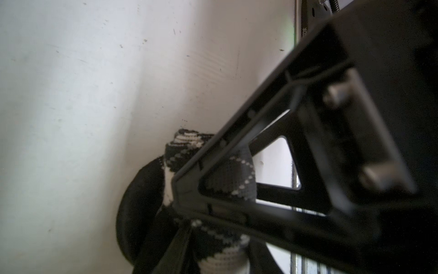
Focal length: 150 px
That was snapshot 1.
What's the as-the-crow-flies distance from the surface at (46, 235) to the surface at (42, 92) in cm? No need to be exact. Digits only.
7
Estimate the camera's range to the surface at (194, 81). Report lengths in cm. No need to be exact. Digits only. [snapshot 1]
13
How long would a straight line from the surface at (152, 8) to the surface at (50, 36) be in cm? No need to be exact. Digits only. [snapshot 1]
7
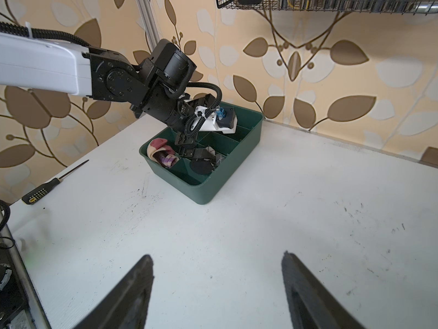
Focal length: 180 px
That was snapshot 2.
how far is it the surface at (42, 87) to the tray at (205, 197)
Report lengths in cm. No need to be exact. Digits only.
33
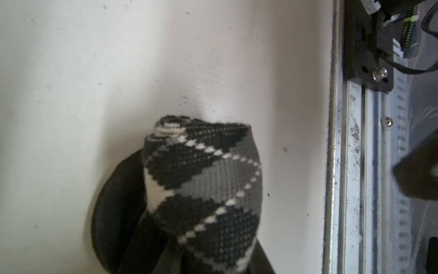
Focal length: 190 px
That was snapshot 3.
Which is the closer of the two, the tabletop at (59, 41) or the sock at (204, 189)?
sock
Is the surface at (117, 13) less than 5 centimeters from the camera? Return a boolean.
false
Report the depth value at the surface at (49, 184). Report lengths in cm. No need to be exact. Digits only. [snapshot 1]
8
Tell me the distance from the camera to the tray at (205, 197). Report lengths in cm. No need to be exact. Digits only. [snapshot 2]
44
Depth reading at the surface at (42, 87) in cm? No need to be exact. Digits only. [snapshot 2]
24
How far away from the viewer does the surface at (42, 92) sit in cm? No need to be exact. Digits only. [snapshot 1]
8
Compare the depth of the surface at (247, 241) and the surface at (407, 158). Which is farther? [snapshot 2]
surface at (407, 158)
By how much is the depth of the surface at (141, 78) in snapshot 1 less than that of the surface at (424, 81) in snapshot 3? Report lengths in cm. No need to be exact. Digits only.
15
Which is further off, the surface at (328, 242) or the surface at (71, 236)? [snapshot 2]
surface at (71, 236)
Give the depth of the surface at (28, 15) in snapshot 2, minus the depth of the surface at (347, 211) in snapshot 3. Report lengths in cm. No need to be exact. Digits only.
31
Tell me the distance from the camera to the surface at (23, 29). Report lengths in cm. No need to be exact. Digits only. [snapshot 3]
9
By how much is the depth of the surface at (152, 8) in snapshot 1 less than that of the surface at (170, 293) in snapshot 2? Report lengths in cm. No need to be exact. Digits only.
22
